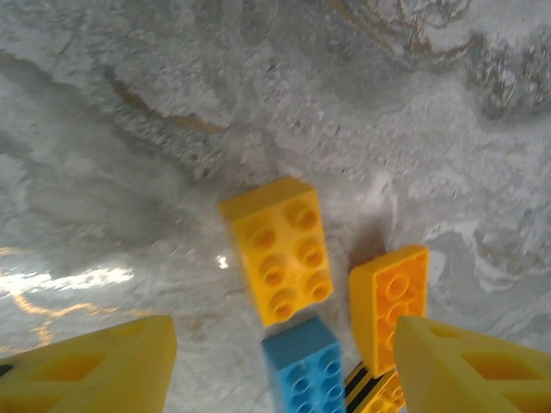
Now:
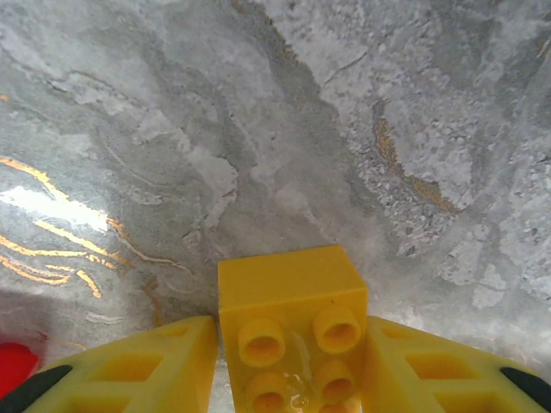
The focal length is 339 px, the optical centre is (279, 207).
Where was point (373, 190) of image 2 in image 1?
[144, 136]
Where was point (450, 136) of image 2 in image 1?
[183, 75]
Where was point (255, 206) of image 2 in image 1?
[52, 181]
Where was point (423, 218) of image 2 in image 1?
[199, 143]
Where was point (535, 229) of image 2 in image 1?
[297, 122]
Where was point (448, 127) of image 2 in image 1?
[177, 69]
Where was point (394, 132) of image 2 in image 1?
[134, 87]
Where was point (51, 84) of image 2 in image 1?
out of view
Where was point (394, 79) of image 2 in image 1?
[109, 48]
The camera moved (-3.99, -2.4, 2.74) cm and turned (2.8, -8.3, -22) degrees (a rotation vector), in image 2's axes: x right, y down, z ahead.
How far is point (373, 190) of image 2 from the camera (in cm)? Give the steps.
Same point in image 1: (144, 136)
Lens distortion: small
Without the rotation = (144, 136) rotated by (-2.8, 8.3, 22) degrees = (229, 121)
Disparity in x = 229 - 373 = -144 px
Pixels from centre = 229 - 279 = -50 px
Depth = (focal length · move right - pixels from centre · move ahead) / disparity = (339 · (-3.99) - (-50) · 2.74) / (-144) = (-1352.61 - (-137)) / (-144) = -1215.61 / (-144) = 8.4 cm
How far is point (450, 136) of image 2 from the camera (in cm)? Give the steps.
Same point in image 1: (183, 75)
Lens distortion: small
Without the rotation = (183, 75) rotated by (-2.8, 8.3, 22) degrees = (285, 80)
Disparity in x = 285 - 450 = -165 px
Pixels from centre = 285 - 279 = 6 px
Depth = (focal length · move right - pixels from centre · move ahead) / disparity = (339 · (-3.99) - 6 · 2.74) / (-165) = (-1352.61 - 16.44) / (-165) = -1369.05 / (-165) = 8.3 cm
